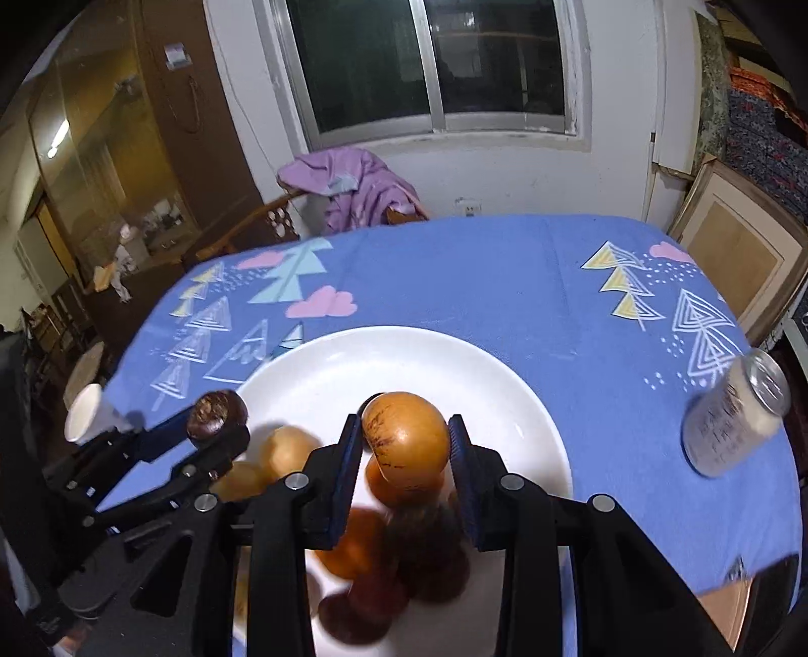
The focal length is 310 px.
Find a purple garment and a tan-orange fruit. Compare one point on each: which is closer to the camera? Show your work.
Purple garment: at (360, 185), depth ≈ 82.6 cm
Tan-orange fruit: at (405, 429), depth ≈ 11.3 cm
Depths: 11.3 < 82.6
Closer to the camera: tan-orange fruit
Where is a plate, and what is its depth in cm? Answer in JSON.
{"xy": [323, 379], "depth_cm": 24.8}
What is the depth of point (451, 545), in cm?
11.9
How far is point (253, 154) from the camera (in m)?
1.026
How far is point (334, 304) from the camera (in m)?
0.334
